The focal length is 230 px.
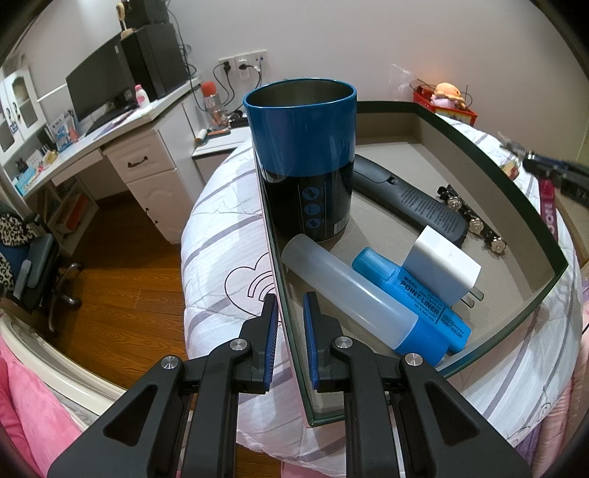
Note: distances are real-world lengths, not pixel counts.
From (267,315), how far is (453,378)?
131 mm

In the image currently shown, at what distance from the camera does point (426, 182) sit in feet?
0.694

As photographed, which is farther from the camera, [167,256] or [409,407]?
[167,256]

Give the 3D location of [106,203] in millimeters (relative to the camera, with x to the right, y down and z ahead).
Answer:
(-1679, -353, 1584)

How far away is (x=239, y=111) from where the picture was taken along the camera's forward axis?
1035 millimetres

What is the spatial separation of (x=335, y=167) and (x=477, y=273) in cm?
11.2

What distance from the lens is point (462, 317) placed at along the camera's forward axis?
0.124 metres

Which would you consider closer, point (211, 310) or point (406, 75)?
point (211, 310)

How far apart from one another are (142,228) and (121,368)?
911 millimetres

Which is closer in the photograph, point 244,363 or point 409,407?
point 409,407

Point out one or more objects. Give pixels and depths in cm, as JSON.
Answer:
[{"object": "white charger", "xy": [441, 268], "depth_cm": 11.5}, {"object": "blue highlighter", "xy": [423, 298], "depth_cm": 12.7}, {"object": "blue metal cup", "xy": [301, 147], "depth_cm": 10.9}, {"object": "flowered hair clip", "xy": [471, 220], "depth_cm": 16.2}, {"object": "translucent bottle", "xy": [349, 294], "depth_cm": 13.0}, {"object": "desk", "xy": [121, 136], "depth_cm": 62.2}]

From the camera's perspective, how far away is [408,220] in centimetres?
17.9

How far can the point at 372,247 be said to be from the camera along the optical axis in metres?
0.172

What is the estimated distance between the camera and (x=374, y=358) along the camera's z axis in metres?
0.068

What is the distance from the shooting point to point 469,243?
0.158 meters

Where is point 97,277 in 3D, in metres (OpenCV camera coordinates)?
(-1.248, 0.237, 1.087)

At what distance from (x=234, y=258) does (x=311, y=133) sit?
0.117 m

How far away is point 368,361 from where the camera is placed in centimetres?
6.6
